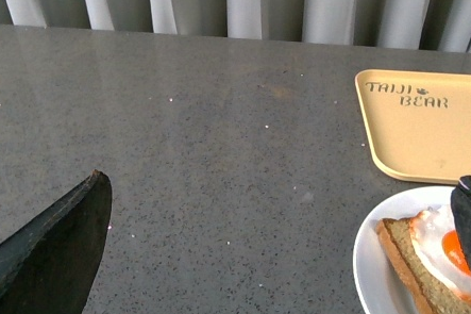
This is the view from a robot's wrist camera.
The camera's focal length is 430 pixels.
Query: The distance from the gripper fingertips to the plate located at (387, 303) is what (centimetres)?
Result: About 25.8 cm.
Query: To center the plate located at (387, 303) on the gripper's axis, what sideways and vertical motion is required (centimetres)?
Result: 9.7 cm to the right, then 21.1 cm down.
